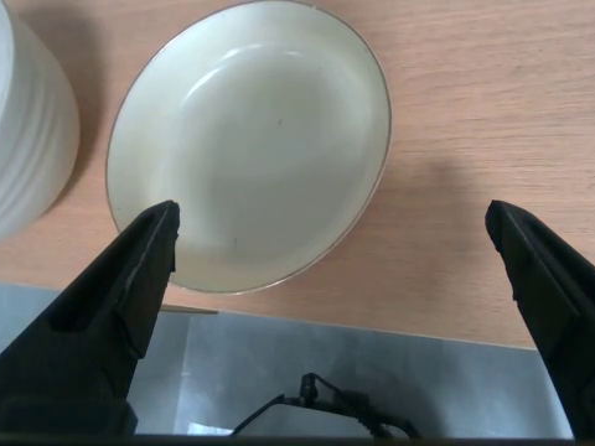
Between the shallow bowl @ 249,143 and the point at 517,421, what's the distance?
The direct distance between the shallow bowl @ 249,143 and the point at 517,421 works out to 0.834 m.
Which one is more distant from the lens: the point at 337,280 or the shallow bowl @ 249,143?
Given the point at 337,280 and the shallow bowl @ 249,143, the farther one from the lens is the shallow bowl @ 249,143.
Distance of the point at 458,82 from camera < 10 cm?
no
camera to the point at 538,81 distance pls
Seen from the camera, the point at 538,81 lies at a depth of 0.190 m.
